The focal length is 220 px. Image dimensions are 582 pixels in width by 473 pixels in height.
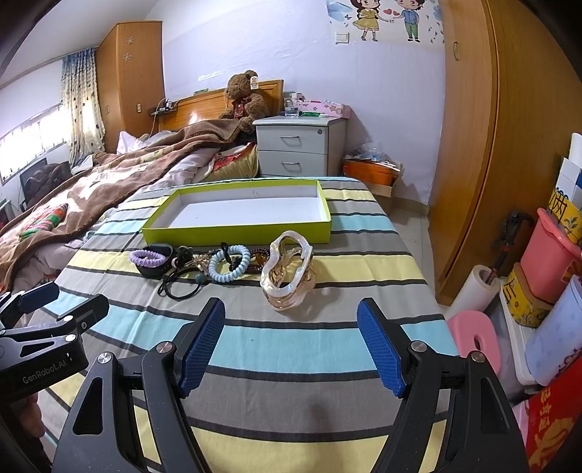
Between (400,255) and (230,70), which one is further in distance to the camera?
(230,70)

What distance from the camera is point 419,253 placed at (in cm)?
103.4

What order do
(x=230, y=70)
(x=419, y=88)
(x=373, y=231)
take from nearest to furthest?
(x=373, y=231), (x=419, y=88), (x=230, y=70)

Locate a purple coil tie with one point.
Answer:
[147, 258]

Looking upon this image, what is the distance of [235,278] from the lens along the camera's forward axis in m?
0.248

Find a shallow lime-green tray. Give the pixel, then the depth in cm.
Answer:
(236, 233), 28.5 cm

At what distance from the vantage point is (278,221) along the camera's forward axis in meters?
0.343

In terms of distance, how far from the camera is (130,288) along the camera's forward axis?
233 mm

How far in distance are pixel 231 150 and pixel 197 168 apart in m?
0.284

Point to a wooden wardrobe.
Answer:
(502,146)

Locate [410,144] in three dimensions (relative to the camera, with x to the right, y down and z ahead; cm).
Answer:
(77.0, -63.5, 116.7)

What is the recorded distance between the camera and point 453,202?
2.363ft

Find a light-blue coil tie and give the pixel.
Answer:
(230, 265)

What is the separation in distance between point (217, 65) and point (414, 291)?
2.073m

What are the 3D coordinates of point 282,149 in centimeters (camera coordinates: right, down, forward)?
(-3.6, -48.6, 107.8)

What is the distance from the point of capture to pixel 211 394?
0.142 meters

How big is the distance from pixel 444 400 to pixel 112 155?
2.388 meters

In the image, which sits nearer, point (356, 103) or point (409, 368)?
point (409, 368)

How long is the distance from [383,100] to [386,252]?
130.2 centimetres

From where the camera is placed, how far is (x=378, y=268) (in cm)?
25.2

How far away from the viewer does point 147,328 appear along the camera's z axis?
0.616 ft
